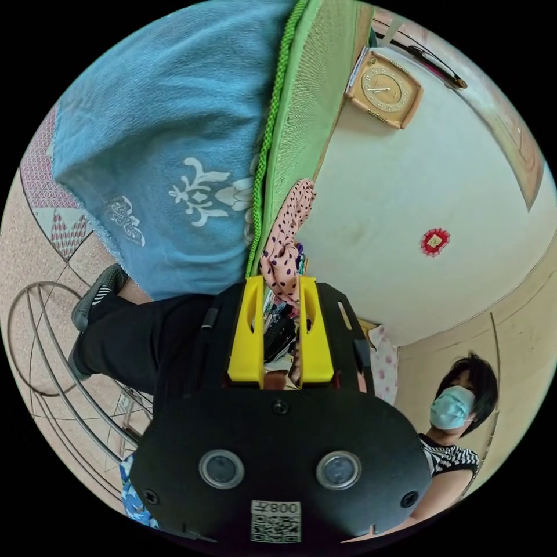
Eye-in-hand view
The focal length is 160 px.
(1) Is it more than 0.58 m from the camera to the surface at x=381, y=170? Write 1 for yes and 0 for no.
Solution: 1
(2) Is it more than 4 m from the camera to the surface at x=386, y=303? Write 1 for yes and 0 for no.
Solution: 0
(3) How far off is the surface at x=335, y=415 from whoever took this picture, in m? Roughly is fine. Tell me briefly.
Solution: I'd estimate 0.04 m.
(4) Of the surface at x=391, y=296 and the surface at x=384, y=264, which lies nearer to the camera? Tell me briefly.
Solution: The surface at x=384, y=264 is closer.
(5) Which is farther out, the surface at x=323, y=346 or the surface at x=162, y=283? Tell me briefly.
Solution: I think the surface at x=162, y=283.
